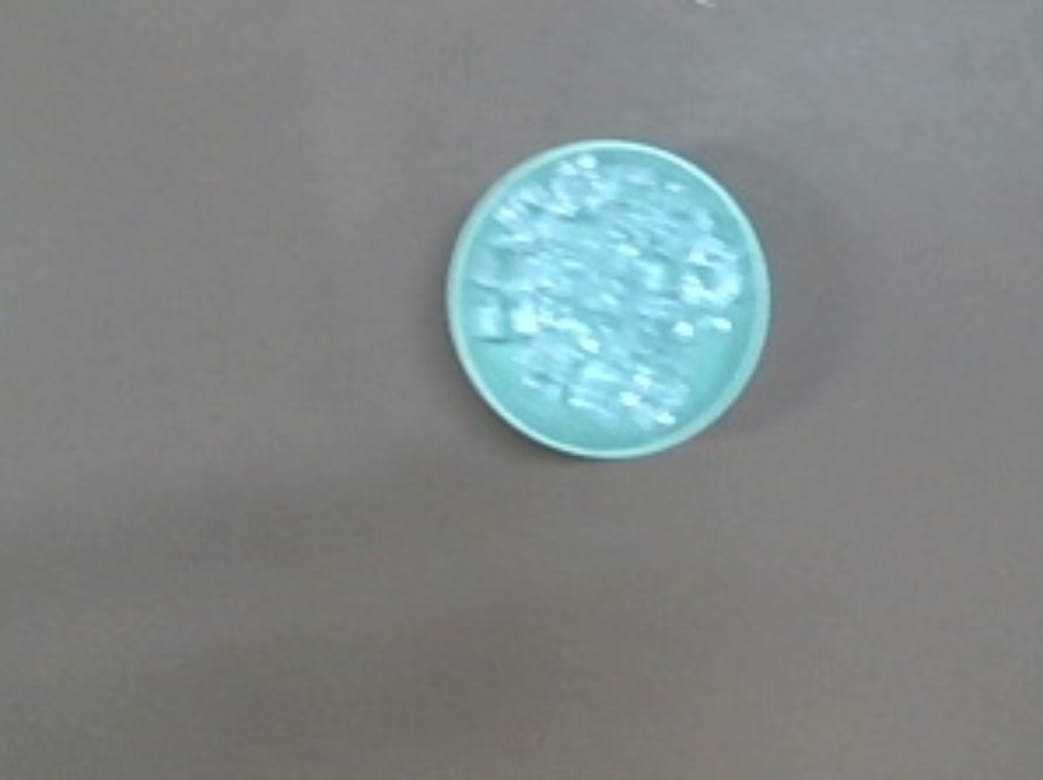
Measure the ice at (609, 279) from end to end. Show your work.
True span ≈ 11.1 cm
Endpoints: (559, 401), (656, 169)
Span in the image = √((656 − 559)² + (401 − 169)²) = 251 px
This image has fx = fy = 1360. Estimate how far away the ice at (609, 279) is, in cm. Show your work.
Depth = focal length × true span ÷ span in the image = 1360 × 11.1 ÷ 251 = 60.1 cm
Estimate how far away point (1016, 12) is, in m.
0.615
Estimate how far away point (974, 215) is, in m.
0.625
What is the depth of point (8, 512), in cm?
64.1
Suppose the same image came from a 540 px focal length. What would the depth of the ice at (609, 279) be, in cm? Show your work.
Depth = focal length × true span ÷ span in the image = 540 × 11.1 ÷ 251 = 23.9 cm
